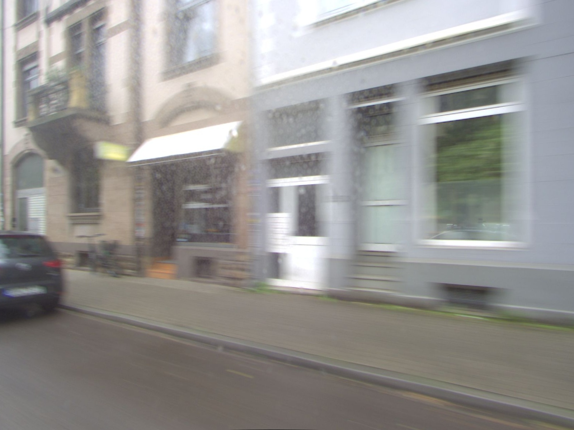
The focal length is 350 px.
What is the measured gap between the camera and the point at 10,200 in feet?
43.4

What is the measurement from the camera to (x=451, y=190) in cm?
596

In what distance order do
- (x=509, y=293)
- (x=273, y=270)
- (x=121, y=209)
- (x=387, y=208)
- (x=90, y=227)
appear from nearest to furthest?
1. (x=509, y=293)
2. (x=387, y=208)
3. (x=273, y=270)
4. (x=121, y=209)
5. (x=90, y=227)

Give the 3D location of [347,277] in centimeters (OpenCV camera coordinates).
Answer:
(110, 109, 644)

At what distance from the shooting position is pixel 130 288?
25.3 ft

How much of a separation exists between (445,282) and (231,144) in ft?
15.7

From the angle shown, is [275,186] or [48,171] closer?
[275,186]

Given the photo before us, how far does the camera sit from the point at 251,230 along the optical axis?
7.61m

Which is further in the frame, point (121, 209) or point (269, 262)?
point (121, 209)

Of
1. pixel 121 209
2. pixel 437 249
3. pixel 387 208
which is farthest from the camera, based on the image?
pixel 121 209

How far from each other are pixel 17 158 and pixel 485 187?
50.7 ft

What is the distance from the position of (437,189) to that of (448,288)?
159 cm

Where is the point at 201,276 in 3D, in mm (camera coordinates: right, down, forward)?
(-2046, 1416, 8361)

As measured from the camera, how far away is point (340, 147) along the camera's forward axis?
6.57 m

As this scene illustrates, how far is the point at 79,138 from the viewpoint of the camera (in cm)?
1051

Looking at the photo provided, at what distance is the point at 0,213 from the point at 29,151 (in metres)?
3.19

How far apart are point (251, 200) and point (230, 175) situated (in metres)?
5.61

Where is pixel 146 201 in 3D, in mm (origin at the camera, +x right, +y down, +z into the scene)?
(-3758, -335, 9267)

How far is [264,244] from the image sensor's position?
24.1ft

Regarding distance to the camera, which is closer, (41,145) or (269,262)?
(269,262)

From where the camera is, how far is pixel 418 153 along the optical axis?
597cm

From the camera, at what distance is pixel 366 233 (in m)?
7.26

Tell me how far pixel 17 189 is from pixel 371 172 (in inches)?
537
